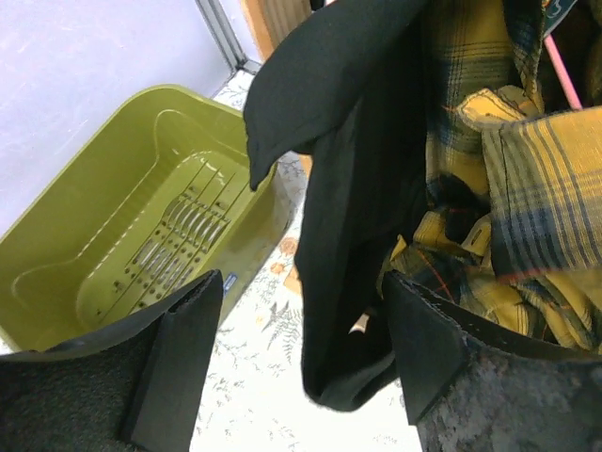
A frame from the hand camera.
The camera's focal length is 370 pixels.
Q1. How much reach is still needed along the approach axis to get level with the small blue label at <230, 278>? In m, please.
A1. 0.178

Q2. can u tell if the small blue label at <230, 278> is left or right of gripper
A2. left

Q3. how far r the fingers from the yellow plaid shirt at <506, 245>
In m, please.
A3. 0.080

